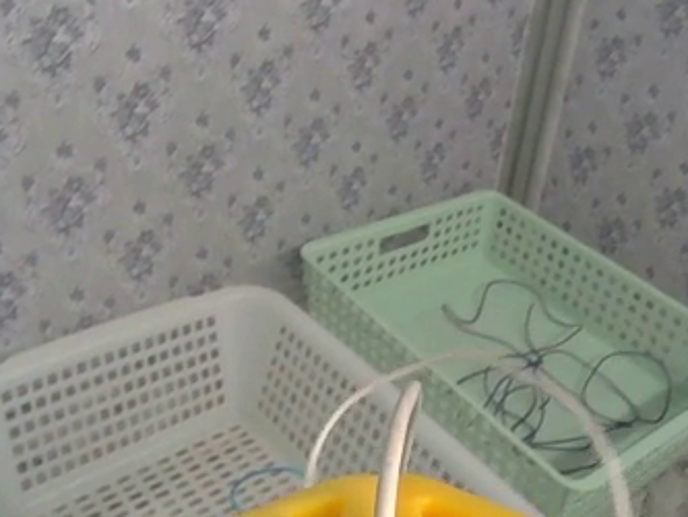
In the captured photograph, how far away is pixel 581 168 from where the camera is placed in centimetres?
92.5

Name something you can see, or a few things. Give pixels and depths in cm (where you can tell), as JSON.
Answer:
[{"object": "cream cable", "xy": [399, 433]}, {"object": "black cable", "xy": [538, 358]}, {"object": "white basket", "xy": [91, 389], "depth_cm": 58.4}]

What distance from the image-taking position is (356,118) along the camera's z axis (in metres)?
0.775

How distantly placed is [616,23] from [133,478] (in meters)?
0.643

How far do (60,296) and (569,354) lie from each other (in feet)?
1.503

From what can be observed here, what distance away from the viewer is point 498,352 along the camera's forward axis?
30.11 inches

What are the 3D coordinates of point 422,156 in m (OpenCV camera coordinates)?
(0.085, -0.111, 0.868)

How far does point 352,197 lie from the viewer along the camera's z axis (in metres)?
0.826

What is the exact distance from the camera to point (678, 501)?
63.7 cm

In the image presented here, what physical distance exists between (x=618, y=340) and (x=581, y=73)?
30.4cm

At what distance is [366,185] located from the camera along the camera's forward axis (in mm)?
832

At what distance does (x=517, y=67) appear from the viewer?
90.1 centimetres

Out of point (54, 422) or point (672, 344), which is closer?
point (54, 422)

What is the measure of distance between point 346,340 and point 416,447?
0.622ft

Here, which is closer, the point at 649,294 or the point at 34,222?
the point at 34,222

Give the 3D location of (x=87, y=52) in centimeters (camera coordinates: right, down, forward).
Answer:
(-18.1, -14.6, 57.0)

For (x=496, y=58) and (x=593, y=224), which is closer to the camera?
(x=496, y=58)

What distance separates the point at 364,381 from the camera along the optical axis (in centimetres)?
57.1
